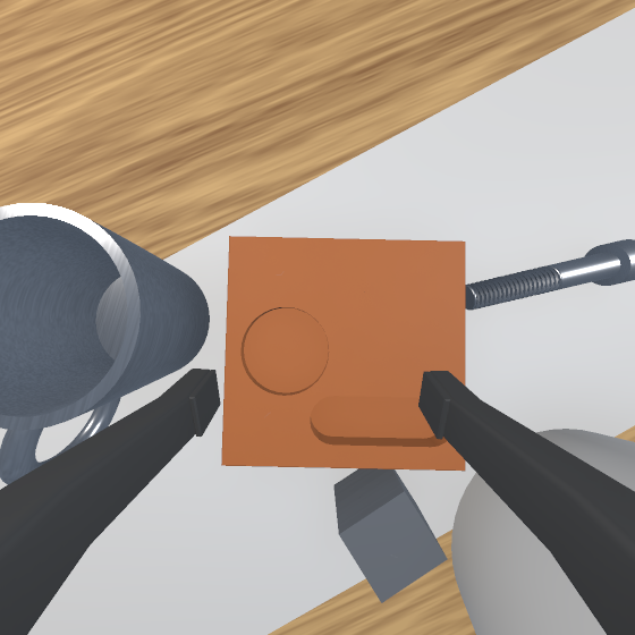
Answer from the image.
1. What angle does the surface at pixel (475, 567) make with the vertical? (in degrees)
7°
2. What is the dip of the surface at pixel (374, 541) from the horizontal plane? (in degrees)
0°
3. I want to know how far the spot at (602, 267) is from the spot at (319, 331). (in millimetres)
164 millimetres
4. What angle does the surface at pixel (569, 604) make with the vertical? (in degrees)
5°
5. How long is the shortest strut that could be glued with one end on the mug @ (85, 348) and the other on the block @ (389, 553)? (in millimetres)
115 millimetres
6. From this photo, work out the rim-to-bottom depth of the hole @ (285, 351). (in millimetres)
5 millimetres
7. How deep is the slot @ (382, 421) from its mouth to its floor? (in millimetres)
10 millimetres
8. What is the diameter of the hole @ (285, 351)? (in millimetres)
46 millimetres
